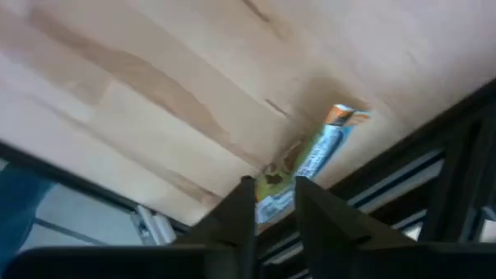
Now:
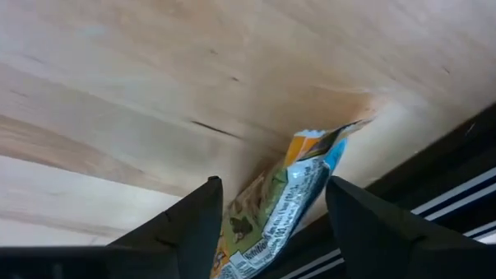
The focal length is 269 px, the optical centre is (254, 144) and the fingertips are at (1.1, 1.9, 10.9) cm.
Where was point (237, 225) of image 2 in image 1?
[270, 179]
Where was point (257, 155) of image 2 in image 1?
[294, 131]
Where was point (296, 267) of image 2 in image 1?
[297, 231]
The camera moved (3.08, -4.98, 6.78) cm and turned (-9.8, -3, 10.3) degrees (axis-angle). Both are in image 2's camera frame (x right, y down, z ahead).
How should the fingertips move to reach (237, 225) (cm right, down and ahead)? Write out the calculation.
In image 1: (270, 179)
Lens distortion: small
Corrected for the turn = (270, 179) rotated by (9.8, 3, -10.3) degrees = (286, 128)
Shift in y = 128 − 225 = -97 px
Pixels from centre = 128 − 144 = -16 px
Depth = (focal length × move down − pixels from centre × move ahead) / shift = (269 × (-4.98) − (-16) × 6.78) / (-97) = (-1339.62 − (-108.48)) / (-97) = -1231.14 / (-97) = 12.7 cm
Right of the camera = (x − centre x) × depth / focal length = (237 − 254) × 12.7 / 269 = -0.8 cm
Down from the camera = (y − centre y) × depth / focal length = (225 − 144) × 12.7 / 269 = 3.8 cm
From the fingertips = (right, down, depth) − fingertips = (-0.8, 3.8, 12.7) − (1.1, 1.9, 10.9) = (-1.9, 1.9, 1.8) cm
Between the fingers? no
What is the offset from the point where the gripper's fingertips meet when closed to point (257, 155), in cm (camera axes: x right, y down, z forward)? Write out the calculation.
In image 1: (294, 131)
Lens distortion: small
Corrected for the turn = (294, 131) rotated by (9.8, 3, -10.3) degrees = (302, 75)
Shift in y = 75 − 155 = -80 px
Pixels from centre = 75 − 144 = -69 px
Depth = (focal length × move down − pixels from centre × move ahead) / shift = (269 × (-4.98) − (-69) × 6.78) / (-80) = (-1339.62 − (-467.82)) / (-80) = -871.8 / (-80) = 10.9 cm
Right of the camera = (x − centre x) × depth / focal length = (257 − 254) × 10.9 / 269 = 0.1 cm
Down from the camera = (y − centre y) × depth / focal length = (155 − 144) × 10.9 / 269 = 0.4 cm
From the fingertips = (right, down, depth) − fingertips = (0.1, 0.4, 10.9) − (1.1, 1.9, 10.9) = (-1.0, -1.5, 0.0) cm
Between the fingers? maybe
